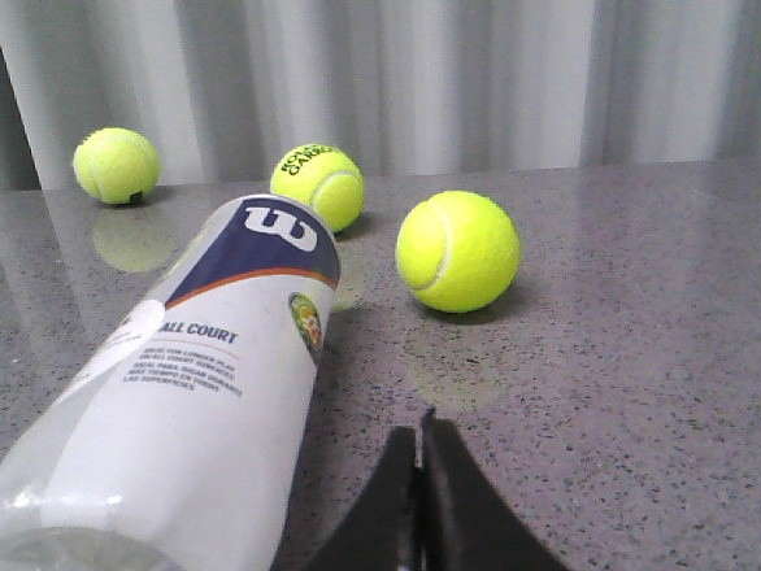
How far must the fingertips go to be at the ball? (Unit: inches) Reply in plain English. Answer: The distance separating the ball from the fingertips is 8.1 inches.
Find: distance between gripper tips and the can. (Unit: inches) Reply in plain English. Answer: Measured from the fingertips, the can is 3.1 inches away.
